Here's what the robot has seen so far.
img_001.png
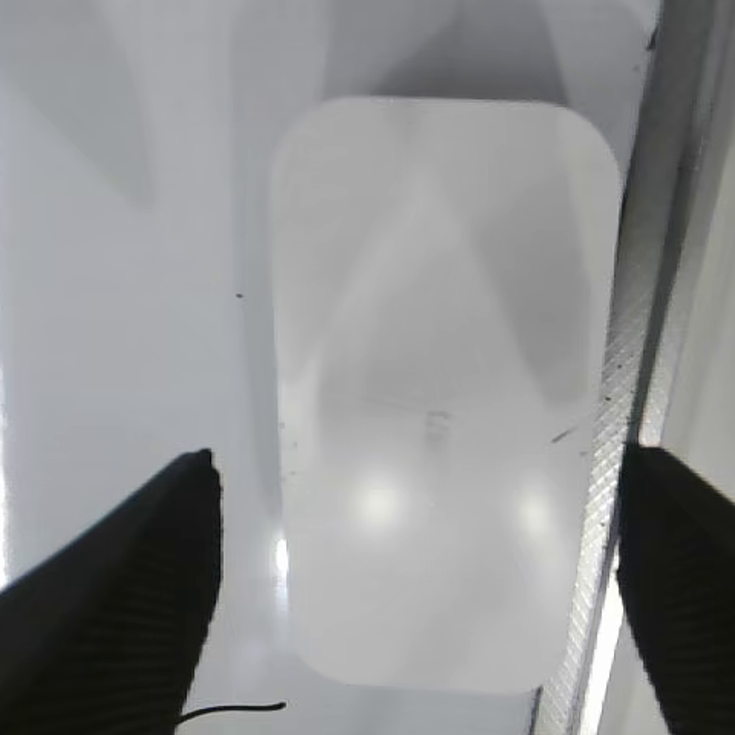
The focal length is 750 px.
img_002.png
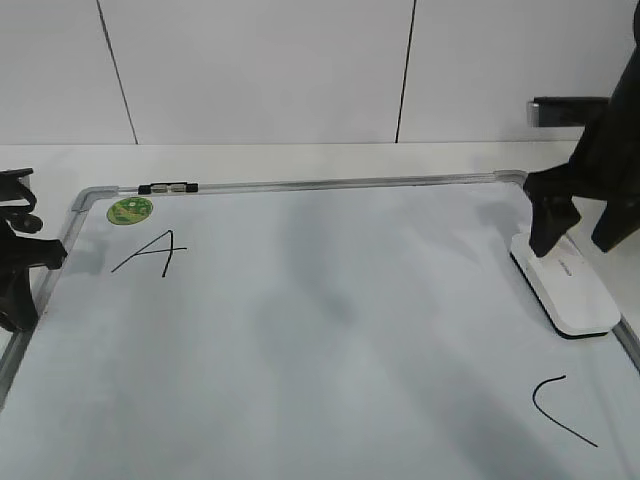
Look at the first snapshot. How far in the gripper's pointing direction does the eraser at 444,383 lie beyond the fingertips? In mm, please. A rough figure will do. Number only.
20
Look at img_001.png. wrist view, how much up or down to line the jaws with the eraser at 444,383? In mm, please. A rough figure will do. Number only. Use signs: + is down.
-10
